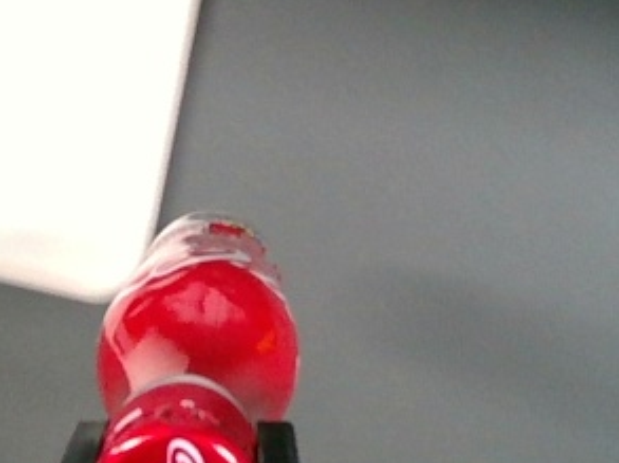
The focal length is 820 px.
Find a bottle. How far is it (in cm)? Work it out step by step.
Location: (197, 354)
Edge pixels: (101, 391), (291, 395)
Size in the image = sqrt((291 - 101)^2 + (395 - 391)^2) = 190 px
Real size ≈ 4.2 cm
Distance = focal length * real size / size in the image = 820 * 4.2 / 190 = 18.1 cm
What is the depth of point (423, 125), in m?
0.495
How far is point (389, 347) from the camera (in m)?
0.511
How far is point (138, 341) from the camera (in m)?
0.176
